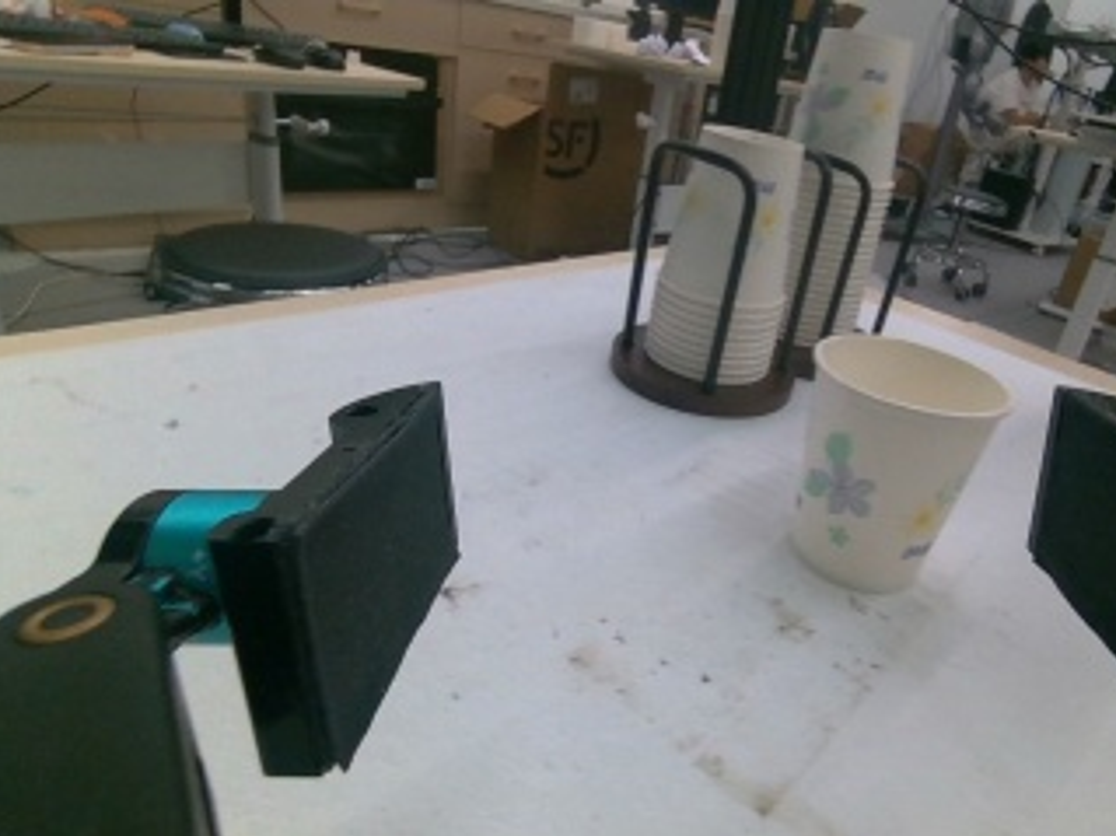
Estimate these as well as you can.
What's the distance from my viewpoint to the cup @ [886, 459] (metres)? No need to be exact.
0.26 metres
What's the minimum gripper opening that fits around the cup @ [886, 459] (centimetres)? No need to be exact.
6 centimetres
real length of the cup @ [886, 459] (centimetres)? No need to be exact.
10 centimetres
